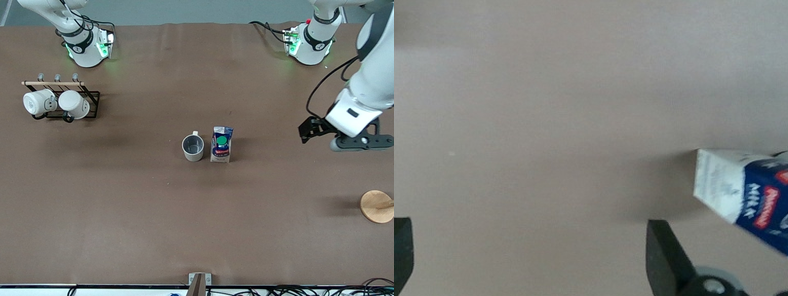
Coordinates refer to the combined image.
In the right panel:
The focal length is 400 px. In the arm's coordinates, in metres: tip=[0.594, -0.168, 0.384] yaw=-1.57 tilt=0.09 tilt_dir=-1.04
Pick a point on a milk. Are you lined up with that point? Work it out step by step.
Milk: at (777, 204)
Spot straight below the gripper: (524, 126)
Error right in the picture ≈ 0.268 m
Error up in the picture ≈ -0.072 m
Picture right, in the arm's axes = (cos(yaw), sin(yaw)) = (cos(-1.57), sin(-1.57)) = (0.001, -1.000)
Picture up, in the arm's axes = (-sin(yaw), cos(yaw)) = (1.000, 0.001)
Move = error right * picture right + error up * picture up = 0.268 * (0.001, -1.000) + (-0.072) * (1.000, 0.001) = (-0.072, -0.268) m
Goal = tip + move = (0.594, -0.168) + (-0.072, -0.268) = (0.522, -0.436) m
Distance to move = sqrt((-0.072)^2 + (-0.268)^2) = 0.278 m
Lined up (within 0.02 m)? 0.278 >= 0.02, so no
